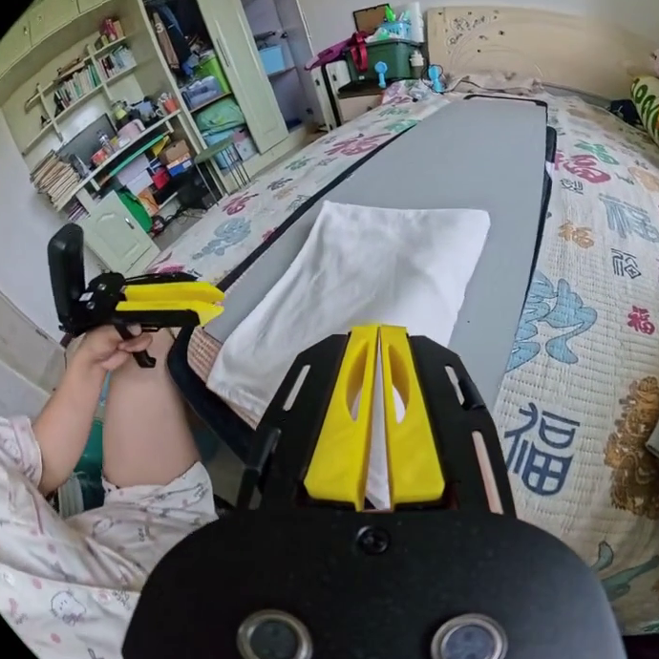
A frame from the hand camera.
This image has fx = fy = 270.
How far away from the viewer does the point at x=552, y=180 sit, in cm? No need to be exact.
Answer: 54 centimeters.
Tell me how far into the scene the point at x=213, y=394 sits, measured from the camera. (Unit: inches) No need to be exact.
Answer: 21 inches.
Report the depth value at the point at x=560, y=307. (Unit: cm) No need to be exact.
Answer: 36 centimeters.
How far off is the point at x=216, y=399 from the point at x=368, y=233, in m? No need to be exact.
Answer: 0.46 meters.
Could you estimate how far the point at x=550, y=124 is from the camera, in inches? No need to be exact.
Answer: 31 inches.
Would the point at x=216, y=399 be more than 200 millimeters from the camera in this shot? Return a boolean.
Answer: True
